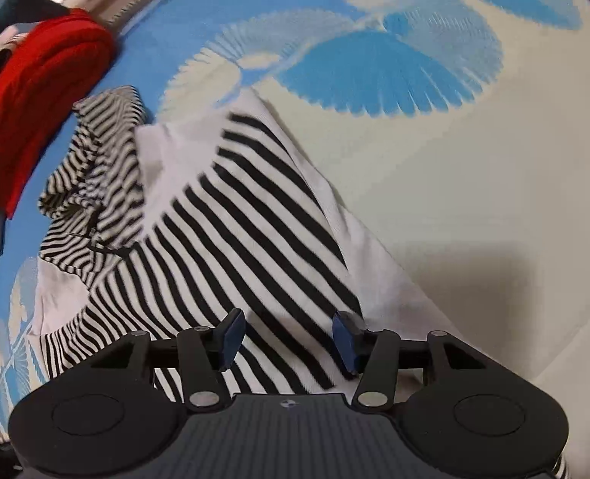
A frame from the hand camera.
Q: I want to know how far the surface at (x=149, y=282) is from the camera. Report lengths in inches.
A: That's 9.0 inches.
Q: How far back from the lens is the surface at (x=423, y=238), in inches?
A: It's 7.3 inches away.
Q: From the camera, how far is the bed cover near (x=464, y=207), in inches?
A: It's about 7.1 inches away.
